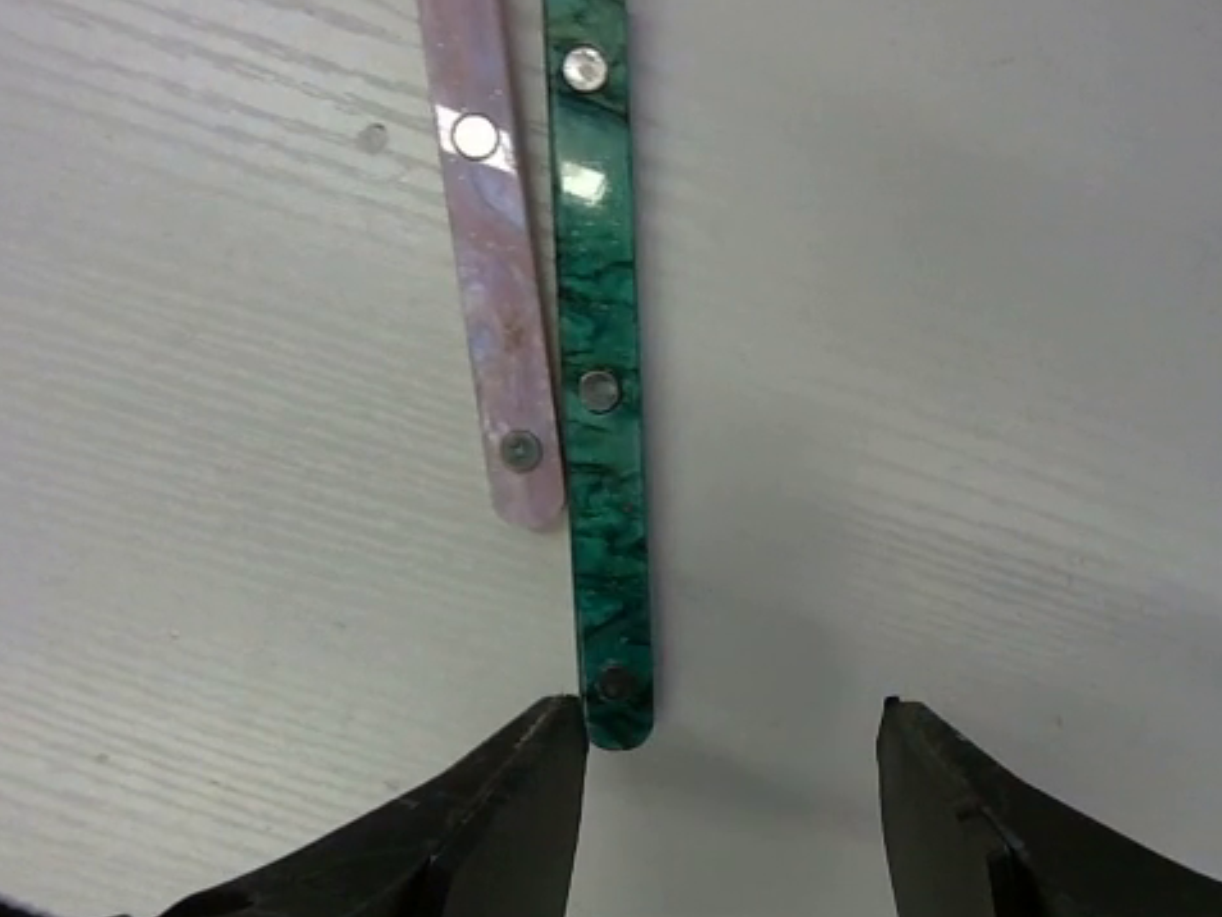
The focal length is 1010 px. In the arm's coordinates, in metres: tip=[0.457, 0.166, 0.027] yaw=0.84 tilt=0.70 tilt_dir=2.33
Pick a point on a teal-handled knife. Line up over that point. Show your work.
Teal-handled knife: pixel (585, 14)
Where the gripper would land: (720, 686)
Gap right in the image ≈ -0.019 m
Gap up in the image ≈ 0.102 m
Image right, in the arm's axes = (cos(yaw), sin(yaw)) = (cos(0.84), sin(0.84)) = (0.667, 0.745)
Image up, in the arm's axes = (-sin(yaw), cos(yaw)) = (-0.745, 0.667)
Move = gap right * image right + gap up * image up = -0.019 * (0.667, 0.745) + 0.102 * (-0.745, 0.667) = (-0.089, 0.054) m
Target = tip + move = (0.457, 0.166) + (-0.089, 0.054) = (0.368, 0.220) m
Distance to move = sqrt((-0.089)^2 + 0.054^2) = 0.104 m
Lined up already (within 0.02 m)? 0.104 >= 0.02, so no
